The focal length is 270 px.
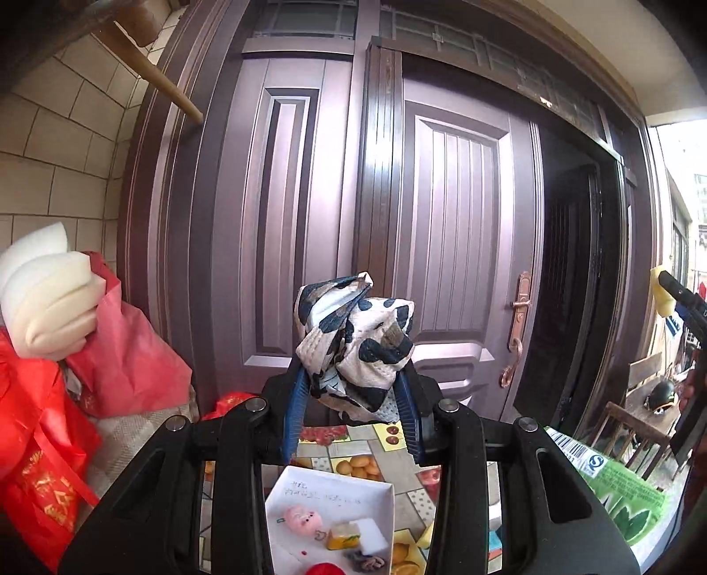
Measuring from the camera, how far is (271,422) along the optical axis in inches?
2.82

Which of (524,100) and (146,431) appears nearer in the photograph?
(146,431)

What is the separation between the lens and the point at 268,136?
82.3 centimetres

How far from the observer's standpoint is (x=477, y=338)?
1.065 m

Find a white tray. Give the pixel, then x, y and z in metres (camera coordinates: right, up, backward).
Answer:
[283,500], at (-0.146, -0.461, -0.450)

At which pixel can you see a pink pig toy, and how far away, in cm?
[303,520], 37.0 cm

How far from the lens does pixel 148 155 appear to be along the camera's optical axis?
57.5 cm

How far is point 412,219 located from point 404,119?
1.328 ft

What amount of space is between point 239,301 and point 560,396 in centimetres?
214.8

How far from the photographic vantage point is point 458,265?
100.1cm

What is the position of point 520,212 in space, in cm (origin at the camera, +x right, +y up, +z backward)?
(75.4, 34.0, -100.4)

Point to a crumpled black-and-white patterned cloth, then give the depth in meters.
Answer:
(356, 341), 0.102 meters

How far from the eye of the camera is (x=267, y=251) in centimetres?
88.8

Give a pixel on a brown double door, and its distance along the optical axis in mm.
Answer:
(442, 221), 967 mm

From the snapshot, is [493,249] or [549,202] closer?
[493,249]

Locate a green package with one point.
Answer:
(619, 496)

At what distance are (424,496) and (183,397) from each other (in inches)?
25.62

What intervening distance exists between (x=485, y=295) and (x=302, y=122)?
0.981 m

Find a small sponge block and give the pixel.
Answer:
[355,534]

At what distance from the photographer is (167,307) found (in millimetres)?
689

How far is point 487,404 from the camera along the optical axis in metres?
1.134

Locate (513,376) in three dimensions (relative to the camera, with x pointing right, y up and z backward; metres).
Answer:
(0.802, -0.429, -1.117)

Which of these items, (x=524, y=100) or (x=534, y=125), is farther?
(x=534, y=125)
